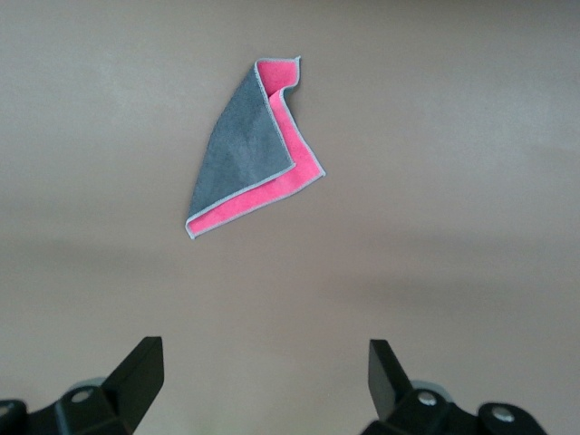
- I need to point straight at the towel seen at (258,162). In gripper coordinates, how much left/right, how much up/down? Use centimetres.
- Left: 3.6 cm, up: 10.1 cm
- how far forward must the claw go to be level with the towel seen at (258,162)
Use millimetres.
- 382 mm
